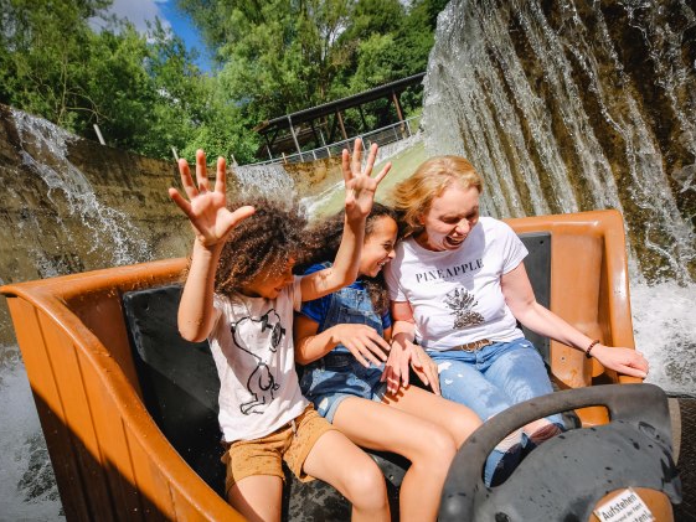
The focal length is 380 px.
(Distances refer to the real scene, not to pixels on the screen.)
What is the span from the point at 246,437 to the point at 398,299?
2.68 ft

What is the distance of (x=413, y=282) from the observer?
1639 mm

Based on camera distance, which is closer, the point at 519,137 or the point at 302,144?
the point at 519,137

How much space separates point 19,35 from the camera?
14777mm

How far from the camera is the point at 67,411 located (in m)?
0.96

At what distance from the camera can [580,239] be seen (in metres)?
1.77

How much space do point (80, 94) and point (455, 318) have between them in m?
20.2

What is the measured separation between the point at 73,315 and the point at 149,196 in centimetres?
845

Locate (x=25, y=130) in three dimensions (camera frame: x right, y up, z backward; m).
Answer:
(-4.82, 1.94, -5.28)

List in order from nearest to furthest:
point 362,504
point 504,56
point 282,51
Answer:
point 362,504 → point 504,56 → point 282,51

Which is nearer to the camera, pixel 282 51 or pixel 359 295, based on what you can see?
pixel 359 295

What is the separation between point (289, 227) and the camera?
133cm

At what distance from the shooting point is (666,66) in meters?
2.48

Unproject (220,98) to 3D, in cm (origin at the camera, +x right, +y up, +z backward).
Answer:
(-809, 1021, -2337)

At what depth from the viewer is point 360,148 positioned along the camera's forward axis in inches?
51.5

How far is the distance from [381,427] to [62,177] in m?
6.80

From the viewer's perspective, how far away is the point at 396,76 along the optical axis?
27.6 metres

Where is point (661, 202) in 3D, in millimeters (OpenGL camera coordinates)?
(2076, 389, -2758)

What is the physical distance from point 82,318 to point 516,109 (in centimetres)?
385

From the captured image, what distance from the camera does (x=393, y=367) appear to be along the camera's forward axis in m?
1.44

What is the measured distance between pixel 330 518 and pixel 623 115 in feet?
9.97

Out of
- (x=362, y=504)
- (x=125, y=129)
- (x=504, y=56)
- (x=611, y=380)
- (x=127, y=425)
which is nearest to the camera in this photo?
(x=127, y=425)

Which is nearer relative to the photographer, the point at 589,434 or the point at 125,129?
the point at 589,434
